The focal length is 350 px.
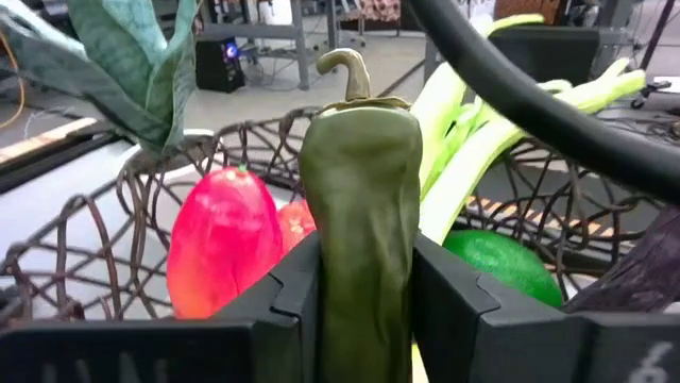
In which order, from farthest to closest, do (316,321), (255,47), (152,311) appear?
(255,47) > (152,311) > (316,321)

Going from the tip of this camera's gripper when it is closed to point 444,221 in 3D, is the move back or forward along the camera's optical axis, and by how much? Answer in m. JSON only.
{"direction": "forward", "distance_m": 0.060}

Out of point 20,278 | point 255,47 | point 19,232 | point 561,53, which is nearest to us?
point 20,278

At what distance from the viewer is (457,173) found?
179 millimetres

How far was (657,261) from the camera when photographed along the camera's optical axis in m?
0.119

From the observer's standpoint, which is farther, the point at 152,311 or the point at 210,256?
the point at 152,311

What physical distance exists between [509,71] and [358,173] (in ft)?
0.125

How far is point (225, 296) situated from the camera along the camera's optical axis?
0.168 meters

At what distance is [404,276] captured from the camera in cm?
8.3

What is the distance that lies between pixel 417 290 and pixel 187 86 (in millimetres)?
268

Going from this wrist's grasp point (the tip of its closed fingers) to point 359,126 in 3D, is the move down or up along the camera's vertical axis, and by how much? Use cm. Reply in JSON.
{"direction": "up", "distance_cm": 3.4}

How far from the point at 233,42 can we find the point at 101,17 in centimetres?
334.9

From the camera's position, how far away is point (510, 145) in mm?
197

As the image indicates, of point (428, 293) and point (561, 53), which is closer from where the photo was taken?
point (428, 293)

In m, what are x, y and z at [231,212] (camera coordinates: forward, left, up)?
(0.168, 0.052, -0.011)

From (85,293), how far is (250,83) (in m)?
3.475

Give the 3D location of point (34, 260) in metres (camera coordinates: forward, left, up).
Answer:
(0.321, 0.284, -0.067)

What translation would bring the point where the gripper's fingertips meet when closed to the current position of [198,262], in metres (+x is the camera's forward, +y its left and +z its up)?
(0.056, 0.077, -0.016)

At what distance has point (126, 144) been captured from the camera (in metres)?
0.516

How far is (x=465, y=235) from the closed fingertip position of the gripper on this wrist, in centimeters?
10.0

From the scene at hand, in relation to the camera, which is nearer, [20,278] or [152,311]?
[20,278]

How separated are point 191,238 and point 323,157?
0.111m

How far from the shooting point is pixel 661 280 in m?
0.118

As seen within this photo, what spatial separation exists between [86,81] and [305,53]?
127.66 inches

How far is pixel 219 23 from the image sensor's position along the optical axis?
336.3 centimetres

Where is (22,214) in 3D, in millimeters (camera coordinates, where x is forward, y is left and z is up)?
(386, 354, -29)

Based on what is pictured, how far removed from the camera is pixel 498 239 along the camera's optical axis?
0.189 meters
